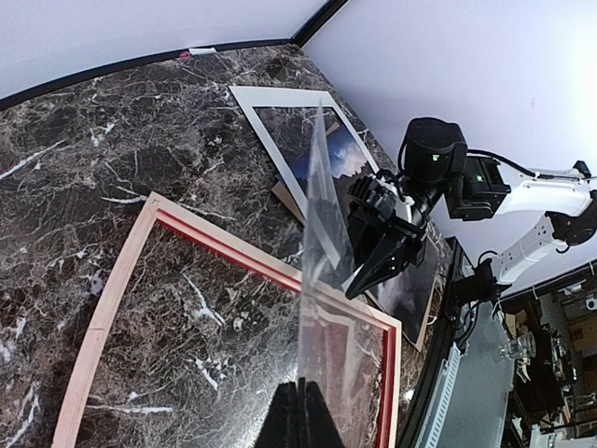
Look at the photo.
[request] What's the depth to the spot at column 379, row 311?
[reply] 49.0 cm
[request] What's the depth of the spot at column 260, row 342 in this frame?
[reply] 35.7 cm
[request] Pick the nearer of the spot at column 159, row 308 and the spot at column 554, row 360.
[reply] The spot at column 159, row 308
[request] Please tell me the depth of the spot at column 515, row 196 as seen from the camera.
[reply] 35.4 cm
